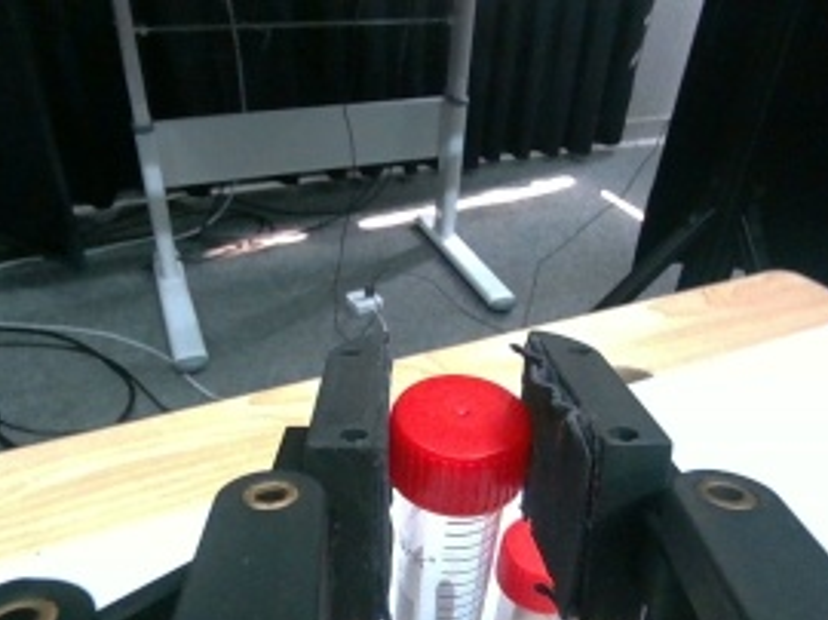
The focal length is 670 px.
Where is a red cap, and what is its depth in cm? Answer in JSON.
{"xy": [461, 422], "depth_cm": 9.1}
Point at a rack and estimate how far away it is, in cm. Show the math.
Pixel: (194, 151)
Endpoints: (144, 187), (465, 138)
Size in pixels = sqrt((465 - 144)^2 + (187 - 138)^2) = 325 px
Physical size: about 77.8 cm
Distance = focal length * physical size / size in pixels = 670 * 77.8 / 325 = 160.4 cm
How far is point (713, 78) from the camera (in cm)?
126.1
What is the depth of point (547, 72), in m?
2.213
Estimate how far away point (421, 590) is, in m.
0.101
